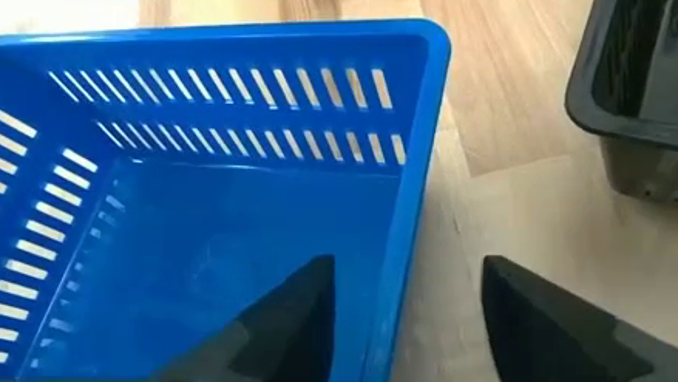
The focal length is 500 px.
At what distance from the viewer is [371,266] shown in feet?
0.49

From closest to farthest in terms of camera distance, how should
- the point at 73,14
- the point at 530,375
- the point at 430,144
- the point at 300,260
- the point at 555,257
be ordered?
the point at 530,375
the point at 430,144
the point at 555,257
the point at 300,260
the point at 73,14

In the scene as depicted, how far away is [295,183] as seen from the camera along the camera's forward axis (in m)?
0.17

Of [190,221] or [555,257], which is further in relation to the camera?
[190,221]

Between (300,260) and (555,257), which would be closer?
(555,257)

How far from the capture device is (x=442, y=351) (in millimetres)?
136

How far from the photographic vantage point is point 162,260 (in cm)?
17.6

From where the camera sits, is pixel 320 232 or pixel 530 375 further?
pixel 320 232

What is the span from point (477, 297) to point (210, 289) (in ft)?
0.28

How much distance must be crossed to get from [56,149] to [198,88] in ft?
0.22

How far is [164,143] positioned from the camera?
184mm

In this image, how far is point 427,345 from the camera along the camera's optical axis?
0.452 feet

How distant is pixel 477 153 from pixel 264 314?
104mm

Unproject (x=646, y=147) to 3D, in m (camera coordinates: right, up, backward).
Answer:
(0.063, 0.009, -0.098)

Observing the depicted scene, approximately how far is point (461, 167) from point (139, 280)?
0.12m

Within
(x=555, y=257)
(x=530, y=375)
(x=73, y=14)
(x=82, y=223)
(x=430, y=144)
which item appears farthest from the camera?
(x=73, y=14)

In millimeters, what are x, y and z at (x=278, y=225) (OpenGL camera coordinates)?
(-20, -11, -167)

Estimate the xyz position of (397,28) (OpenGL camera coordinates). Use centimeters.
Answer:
(1.3, 3.7, -11.4)

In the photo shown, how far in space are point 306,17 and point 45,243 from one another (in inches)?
5.16

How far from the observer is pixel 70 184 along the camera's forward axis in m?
0.19

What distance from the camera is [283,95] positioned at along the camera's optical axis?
0.14m

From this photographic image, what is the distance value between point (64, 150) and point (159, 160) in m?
0.03

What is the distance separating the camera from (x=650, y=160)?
0.342 feet
